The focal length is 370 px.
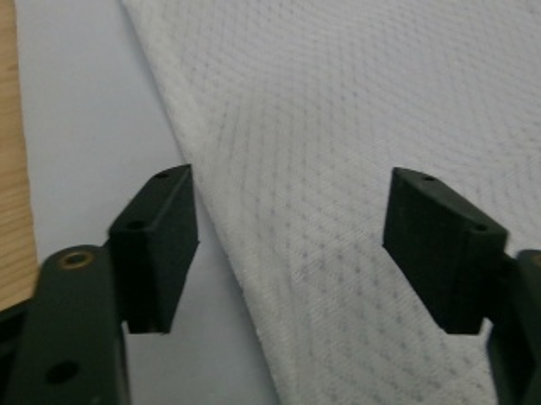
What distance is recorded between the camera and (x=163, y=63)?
0.576ft

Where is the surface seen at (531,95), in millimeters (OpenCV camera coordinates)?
(118, -49, 166)

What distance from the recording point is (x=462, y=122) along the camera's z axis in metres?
0.157

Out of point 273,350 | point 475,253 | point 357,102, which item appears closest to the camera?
point 475,253

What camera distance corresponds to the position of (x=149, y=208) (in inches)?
3.23

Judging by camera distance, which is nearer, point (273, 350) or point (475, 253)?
point (475, 253)

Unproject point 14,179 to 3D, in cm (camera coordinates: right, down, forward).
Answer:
(-11.7, -1.0, 16.5)

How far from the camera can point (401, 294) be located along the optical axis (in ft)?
0.393

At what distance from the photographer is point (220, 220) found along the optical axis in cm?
13.3

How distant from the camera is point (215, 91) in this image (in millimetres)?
164

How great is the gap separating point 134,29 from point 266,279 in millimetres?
156

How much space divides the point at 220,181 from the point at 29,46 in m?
0.147

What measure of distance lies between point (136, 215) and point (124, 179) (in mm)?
80

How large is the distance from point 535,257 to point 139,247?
0.079 meters

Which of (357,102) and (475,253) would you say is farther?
(357,102)

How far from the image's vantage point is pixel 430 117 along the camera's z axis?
15.8 cm

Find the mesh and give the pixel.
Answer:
[416, 102]

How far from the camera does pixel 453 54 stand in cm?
17.8
